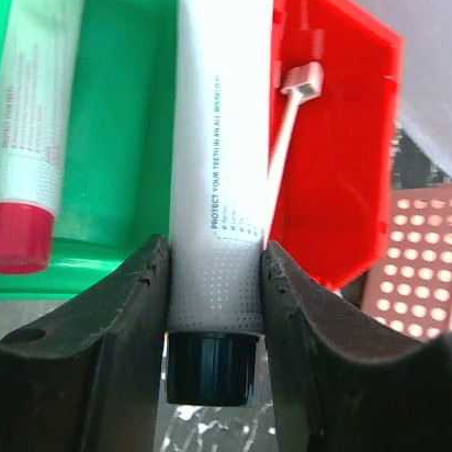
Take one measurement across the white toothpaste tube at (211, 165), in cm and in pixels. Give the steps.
True size ≈ 3.0 cm
Edge pixels: (172, 164), (267, 167)
Size in the image = sqrt((267 - 172)^2 + (167 - 164)^2) = 95 px
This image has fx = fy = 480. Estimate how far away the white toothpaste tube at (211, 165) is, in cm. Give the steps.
Distance = focal length * true size / size in the image = 480 * 3.0 / 95 = 15.2 cm
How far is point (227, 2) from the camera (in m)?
0.171
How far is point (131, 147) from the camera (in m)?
0.263
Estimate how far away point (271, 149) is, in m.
0.304
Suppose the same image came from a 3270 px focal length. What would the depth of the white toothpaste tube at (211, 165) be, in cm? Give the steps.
Distance = focal length * true size / size in the image = 3270 * 3.0 / 95 = 103.3 cm
